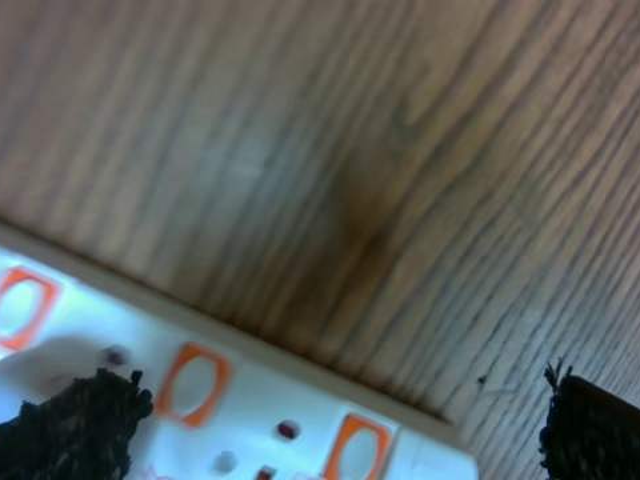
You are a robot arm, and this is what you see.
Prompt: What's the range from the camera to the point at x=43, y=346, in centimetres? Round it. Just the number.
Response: 12

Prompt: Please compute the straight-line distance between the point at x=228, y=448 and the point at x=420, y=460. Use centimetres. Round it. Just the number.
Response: 6

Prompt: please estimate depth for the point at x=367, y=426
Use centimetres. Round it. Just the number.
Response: 13

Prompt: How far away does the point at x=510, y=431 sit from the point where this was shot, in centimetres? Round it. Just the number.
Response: 15

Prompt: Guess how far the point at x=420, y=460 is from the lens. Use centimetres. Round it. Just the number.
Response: 13

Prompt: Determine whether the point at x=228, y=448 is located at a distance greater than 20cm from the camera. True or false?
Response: false

